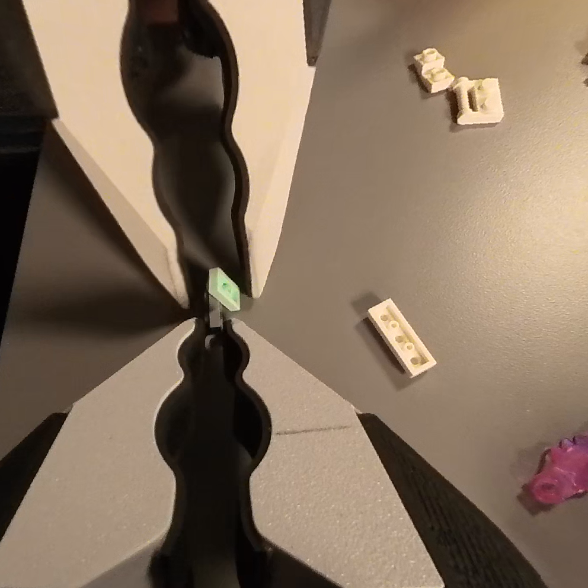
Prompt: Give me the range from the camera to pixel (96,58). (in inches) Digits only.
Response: 5

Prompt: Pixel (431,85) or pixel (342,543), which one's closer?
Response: pixel (342,543)

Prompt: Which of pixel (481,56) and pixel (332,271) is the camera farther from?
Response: pixel (481,56)

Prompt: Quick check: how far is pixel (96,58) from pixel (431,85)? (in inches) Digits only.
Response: 5

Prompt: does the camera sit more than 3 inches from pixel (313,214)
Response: Yes.

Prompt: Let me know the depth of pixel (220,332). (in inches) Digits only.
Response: 6

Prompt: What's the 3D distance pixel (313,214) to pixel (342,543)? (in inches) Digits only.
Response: 5

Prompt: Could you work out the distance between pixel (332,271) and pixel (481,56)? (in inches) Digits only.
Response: 4

